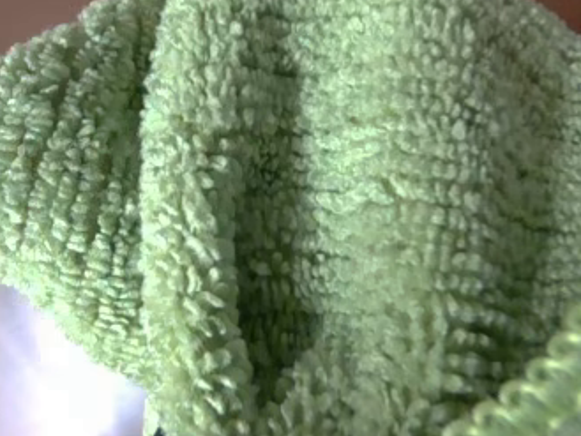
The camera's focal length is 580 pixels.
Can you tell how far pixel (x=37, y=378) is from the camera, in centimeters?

about 33.4 centimeters

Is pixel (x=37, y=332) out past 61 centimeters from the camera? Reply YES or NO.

NO

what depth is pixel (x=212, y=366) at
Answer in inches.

about 2.7 inches

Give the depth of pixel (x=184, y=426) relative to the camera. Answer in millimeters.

about 65 millimeters

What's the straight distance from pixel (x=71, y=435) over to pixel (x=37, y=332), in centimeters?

about 6.4 centimeters

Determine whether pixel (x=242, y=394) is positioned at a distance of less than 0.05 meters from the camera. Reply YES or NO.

NO

